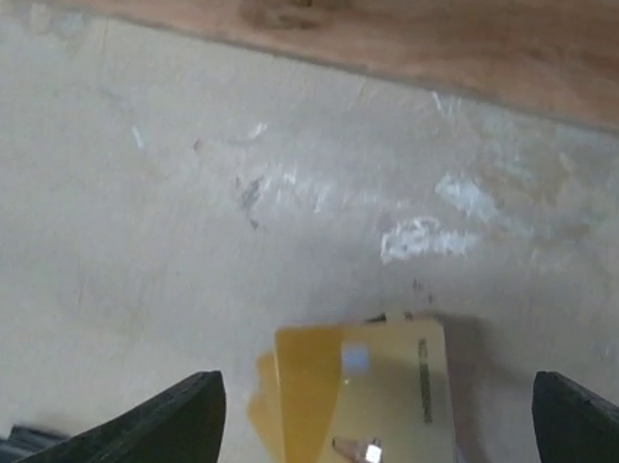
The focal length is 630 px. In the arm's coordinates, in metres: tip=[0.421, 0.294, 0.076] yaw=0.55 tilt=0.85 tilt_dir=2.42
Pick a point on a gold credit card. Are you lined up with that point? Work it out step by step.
Gold credit card: pixel (365, 401)
Where the gripper would land if lowered vertically: (420, 356)
Offset right in the image: about -0.017 m
Offset up in the image: about -0.015 m
Image right, in the arm's axes = (cos(yaw), sin(yaw)) = (cos(0.55), sin(0.55)) = (0.853, 0.523)
Image up, in the arm's axes = (-sin(yaw), cos(yaw)) = (-0.523, 0.853)
Move = offset right * image right + offset up * image up = -0.017 * (0.853, 0.523) + (-0.015) * (-0.523, 0.853) = (-0.007, -0.022) m
Target = tip + move = (0.421, 0.294) + (-0.007, -0.022) = (0.414, 0.272) m
Length of the move = sqrt((-0.007)^2 + (-0.022)^2) = 0.023 m
Lined up (within 0.02 m)? 0.023 >= 0.02, so no
